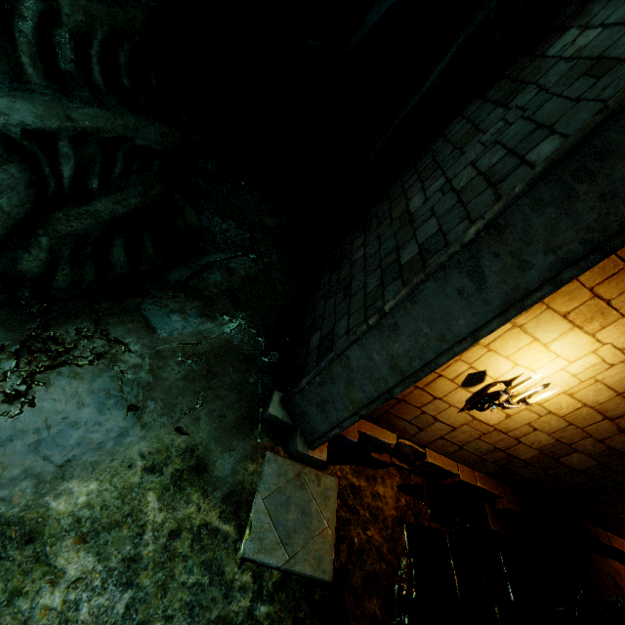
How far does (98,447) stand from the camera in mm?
3102

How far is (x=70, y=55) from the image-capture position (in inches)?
105

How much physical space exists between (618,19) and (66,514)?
7.10m

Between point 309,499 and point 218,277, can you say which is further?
point 218,277

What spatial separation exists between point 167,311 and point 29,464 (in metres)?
2.29

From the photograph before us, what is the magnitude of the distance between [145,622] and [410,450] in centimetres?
366

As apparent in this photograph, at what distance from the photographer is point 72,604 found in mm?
2424

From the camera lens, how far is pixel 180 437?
3549 mm

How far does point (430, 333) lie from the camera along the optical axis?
2.96m

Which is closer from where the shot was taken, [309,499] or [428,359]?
[428,359]

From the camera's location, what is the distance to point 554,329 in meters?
3.28

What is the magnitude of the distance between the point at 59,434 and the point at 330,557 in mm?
3158

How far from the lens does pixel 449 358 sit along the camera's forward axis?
9.34 feet

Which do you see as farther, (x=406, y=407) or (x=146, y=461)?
(x=406, y=407)

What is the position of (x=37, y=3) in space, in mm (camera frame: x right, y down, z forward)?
(-2051, -2307, 2332)

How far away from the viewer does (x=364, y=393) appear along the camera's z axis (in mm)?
3494

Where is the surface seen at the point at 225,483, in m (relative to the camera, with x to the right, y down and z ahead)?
(-0.98, 1.92, 3.50)

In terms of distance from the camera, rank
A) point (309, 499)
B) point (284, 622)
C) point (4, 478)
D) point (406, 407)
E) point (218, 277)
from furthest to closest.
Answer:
point (218, 277)
point (406, 407)
point (309, 499)
point (284, 622)
point (4, 478)

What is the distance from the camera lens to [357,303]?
4.54 m

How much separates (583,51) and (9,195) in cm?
599

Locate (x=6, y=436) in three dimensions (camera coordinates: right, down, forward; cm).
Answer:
(-271, 109, 276)

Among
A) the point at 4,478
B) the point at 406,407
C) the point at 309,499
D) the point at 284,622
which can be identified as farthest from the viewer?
the point at 406,407

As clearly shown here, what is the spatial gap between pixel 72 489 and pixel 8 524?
430 mm
